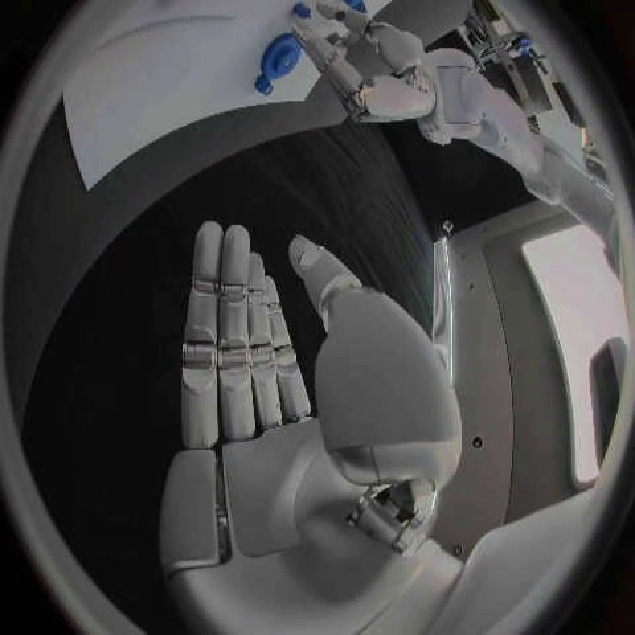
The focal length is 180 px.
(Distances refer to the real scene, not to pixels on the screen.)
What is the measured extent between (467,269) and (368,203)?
1.735 m

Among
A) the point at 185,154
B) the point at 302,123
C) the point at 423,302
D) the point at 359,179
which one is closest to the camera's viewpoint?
the point at 185,154

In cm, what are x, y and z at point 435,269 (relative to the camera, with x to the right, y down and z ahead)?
(195.2, -59.8, 236.6)

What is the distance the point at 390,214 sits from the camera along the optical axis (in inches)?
55.04

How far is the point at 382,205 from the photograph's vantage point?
51.58 inches

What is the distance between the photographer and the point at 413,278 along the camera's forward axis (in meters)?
1.595

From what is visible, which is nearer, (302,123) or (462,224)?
(302,123)

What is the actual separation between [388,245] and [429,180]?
1.761 meters

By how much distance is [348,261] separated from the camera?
91.1 cm

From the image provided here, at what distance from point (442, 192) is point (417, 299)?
1.641 m

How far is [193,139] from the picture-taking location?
0.162 m

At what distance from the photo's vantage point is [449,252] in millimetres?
2235

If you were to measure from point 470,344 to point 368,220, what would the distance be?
1410mm

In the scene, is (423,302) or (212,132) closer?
(212,132)

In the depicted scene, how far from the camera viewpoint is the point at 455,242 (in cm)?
216.6

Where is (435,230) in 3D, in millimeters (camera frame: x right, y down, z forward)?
(2147, -1191, 2507)

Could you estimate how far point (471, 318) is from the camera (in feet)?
4.733

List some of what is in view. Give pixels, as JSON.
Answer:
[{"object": "white task board", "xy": [173, 68]}, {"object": "black table", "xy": [158, 211]}]
